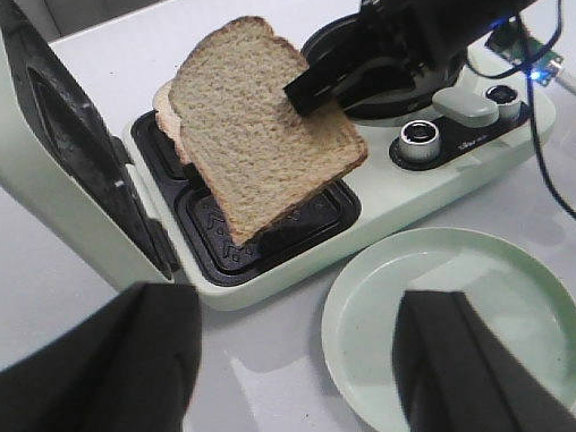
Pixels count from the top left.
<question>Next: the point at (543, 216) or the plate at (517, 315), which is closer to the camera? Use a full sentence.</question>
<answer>Of the plate at (517, 315) and the point at (543, 216), the one nearer the lens is the plate at (517, 315).</answer>
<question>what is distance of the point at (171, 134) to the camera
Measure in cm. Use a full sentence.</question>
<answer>Looking through the camera, the point at (171, 134) is about 52.0 centimeters away.</answer>
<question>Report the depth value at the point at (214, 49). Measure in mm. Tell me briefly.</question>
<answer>The point at (214, 49) is at a depth of 395 millimeters.</answer>
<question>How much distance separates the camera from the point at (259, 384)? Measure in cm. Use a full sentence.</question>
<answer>In this image, the depth of the point at (259, 384) is roughly 42.2 centimeters.</answer>
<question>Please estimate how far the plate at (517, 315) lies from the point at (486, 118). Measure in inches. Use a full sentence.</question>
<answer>Going straight from the plate at (517, 315) to the point at (486, 118) covers 5.9 inches.</answer>
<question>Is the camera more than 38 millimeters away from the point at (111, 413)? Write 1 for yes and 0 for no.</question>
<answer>1</answer>
